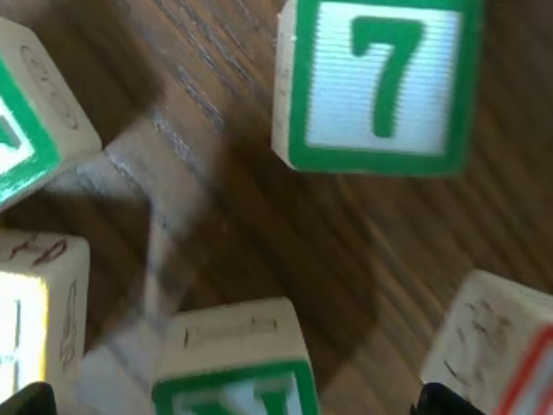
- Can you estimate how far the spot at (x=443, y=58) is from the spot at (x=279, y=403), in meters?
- Approximately 0.065 meters
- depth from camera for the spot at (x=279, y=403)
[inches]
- Approximately 3.9 inches
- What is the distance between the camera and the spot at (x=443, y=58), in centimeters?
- Approximately 9.0 centimeters
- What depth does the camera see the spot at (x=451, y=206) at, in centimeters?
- Approximately 12.7 centimeters
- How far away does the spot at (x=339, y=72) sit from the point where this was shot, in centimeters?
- Approximately 8.9 centimeters
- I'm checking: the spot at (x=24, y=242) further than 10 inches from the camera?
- No
